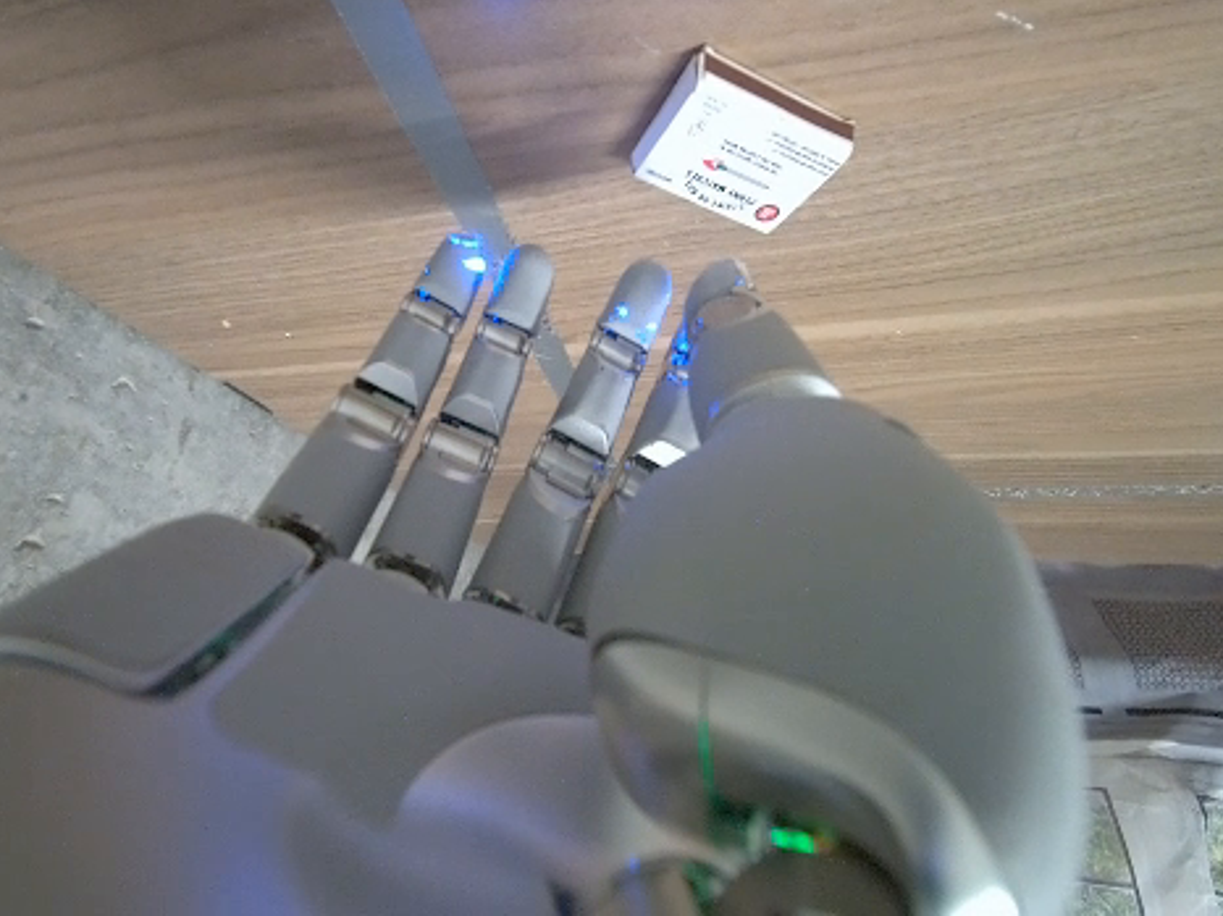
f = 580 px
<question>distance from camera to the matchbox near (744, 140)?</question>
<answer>17.3 centimetres</answer>
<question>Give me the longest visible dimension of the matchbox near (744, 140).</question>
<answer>5.7 centimetres</answer>
